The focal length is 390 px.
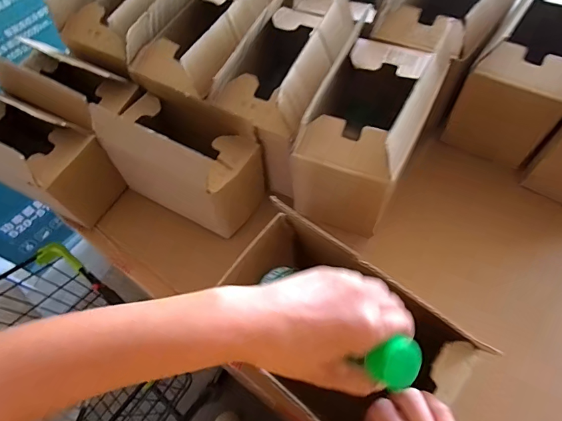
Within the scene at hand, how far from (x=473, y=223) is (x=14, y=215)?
118.4 cm

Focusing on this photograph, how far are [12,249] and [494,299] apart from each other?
1.277 metres

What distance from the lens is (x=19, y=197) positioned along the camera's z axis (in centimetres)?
109.9

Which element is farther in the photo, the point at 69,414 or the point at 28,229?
the point at 28,229

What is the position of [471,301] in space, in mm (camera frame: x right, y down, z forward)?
(328, 157, 679)

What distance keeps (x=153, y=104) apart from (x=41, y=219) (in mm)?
852

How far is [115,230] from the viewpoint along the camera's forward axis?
0.629 metres

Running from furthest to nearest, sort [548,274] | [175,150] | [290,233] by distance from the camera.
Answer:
[548,274], [175,150], [290,233]

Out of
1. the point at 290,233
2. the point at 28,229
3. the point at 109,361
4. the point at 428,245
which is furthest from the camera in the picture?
the point at 28,229

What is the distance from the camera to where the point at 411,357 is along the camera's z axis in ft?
0.867

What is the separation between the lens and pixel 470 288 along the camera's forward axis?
0.684 m

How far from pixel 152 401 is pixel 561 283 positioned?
0.754 meters

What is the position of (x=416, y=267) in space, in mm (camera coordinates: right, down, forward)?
(253, 106, 735)

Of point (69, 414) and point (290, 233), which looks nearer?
point (290, 233)

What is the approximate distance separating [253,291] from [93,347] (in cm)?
10.7

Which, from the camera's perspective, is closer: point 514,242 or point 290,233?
point 290,233

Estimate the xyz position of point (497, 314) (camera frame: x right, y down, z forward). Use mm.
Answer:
(358, 171, 652)

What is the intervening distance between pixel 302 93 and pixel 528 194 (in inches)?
16.59

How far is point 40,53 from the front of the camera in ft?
1.942

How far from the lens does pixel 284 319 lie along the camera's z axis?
0.250 m

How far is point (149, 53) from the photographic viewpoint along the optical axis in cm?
55.8

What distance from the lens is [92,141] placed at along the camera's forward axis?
53.2cm

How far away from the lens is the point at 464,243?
2.282ft
